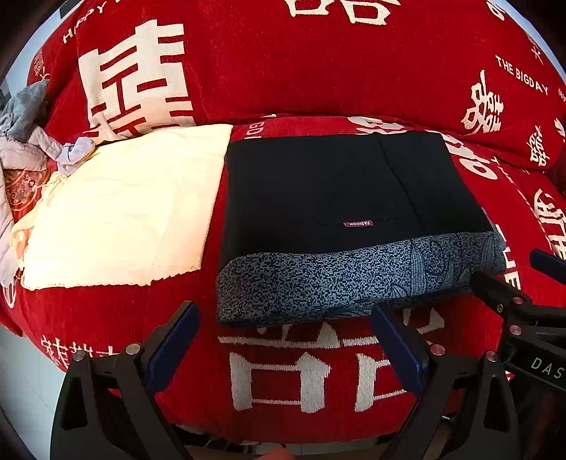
Nearer to camera: the cream towel @ (124, 209), or pixel (273, 291)?
pixel (273, 291)
Checking: how far is the pants @ (340, 212) from my camera right now? [cm] No need to be exact.
Maybe 16cm.
How far away does pixel (359, 64) sit from the point where this was shot? [cm] No need to be exact.
Approximately 29cm.
Estimate the camera's range to pixel (388, 257). [cm] No need to be exact.
Roughly 13cm from the viewpoint.
